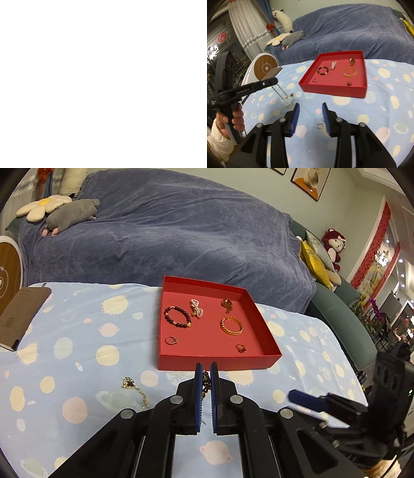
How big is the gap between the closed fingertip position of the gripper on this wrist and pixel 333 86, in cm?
12.1

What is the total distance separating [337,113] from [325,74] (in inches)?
7.62

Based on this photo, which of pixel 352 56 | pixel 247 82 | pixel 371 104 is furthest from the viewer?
pixel 247 82

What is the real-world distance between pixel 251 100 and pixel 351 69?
0.66 meters

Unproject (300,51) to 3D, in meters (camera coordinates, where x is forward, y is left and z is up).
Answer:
(0.980, 0.134, 0.429)

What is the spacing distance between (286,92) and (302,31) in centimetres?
127.4

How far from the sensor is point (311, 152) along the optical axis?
5.89 inches

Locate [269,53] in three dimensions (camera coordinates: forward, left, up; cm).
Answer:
(122.8, 73.4, 54.5)

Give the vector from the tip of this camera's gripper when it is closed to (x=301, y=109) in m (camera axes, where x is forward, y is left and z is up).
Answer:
(0.138, 0.032, -0.053)

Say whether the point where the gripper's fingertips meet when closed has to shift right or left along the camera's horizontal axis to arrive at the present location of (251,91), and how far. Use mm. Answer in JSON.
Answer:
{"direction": "left", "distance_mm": 104}

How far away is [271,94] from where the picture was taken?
0.41 m

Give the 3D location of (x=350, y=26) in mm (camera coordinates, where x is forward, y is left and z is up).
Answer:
(766, -530, 783)

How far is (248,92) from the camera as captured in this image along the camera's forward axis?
0.10 meters

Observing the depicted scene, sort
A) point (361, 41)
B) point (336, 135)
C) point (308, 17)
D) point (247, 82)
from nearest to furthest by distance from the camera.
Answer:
1. point (336, 135)
2. point (361, 41)
3. point (247, 82)
4. point (308, 17)

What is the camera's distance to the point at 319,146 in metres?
0.16

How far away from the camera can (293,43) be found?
114.5 cm

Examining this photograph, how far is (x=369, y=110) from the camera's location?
0.17m

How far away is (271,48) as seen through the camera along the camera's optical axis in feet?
3.85

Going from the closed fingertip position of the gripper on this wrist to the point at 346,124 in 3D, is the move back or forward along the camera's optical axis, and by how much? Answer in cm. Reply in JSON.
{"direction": "back", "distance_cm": 6.3}

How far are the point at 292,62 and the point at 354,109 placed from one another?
110.5 centimetres

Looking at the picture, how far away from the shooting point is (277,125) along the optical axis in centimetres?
6.7

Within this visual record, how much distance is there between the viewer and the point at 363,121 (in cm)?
15.8

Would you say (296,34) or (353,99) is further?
(296,34)

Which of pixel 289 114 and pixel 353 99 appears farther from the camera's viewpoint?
pixel 353 99

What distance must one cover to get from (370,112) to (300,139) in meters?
0.21

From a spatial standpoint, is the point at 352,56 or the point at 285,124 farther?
the point at 352,56

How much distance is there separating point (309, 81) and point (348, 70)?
0.595 feet
